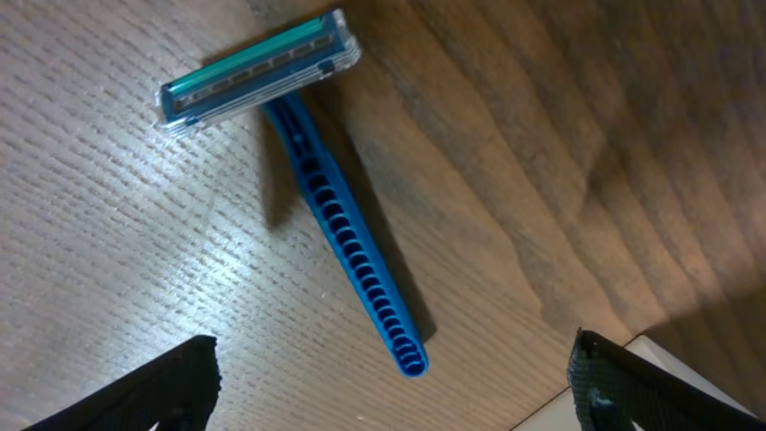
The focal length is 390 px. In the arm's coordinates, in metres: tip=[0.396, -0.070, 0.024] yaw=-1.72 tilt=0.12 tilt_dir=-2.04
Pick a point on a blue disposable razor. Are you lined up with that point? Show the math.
Blue disposable razor: at (256, 77)
Spot straight below the gripper: (372, 285)
Gap right in the picture ≈ -0.024 m
Gap up in the picture ≈ 0.062 m
Picture right, in the arm's axes = (cos(yaw), sin(yaw)) = (cos(-1.72), sin(-1.72)) = (-0.149, -0.989)
Picture up, in the arm's axes = (-sin(yaw), cos(yaw)) = (0.989, -0.149)
Move = gap right × picture right + gap up × picture up = -0.024 × (-0.149, -0.989) + 0.062 × (0.989, -0.149) = (0.065, 0.014) m
New position = tip + move = (0.396, -0.070) + (0.065, 0.014) = (0.461, -0.056) m
Length of the move = √(0.065² + 0.014²) = 0.066 m
Lined up (within 0.02 m)? 0.066 ≥ 0.02, so no
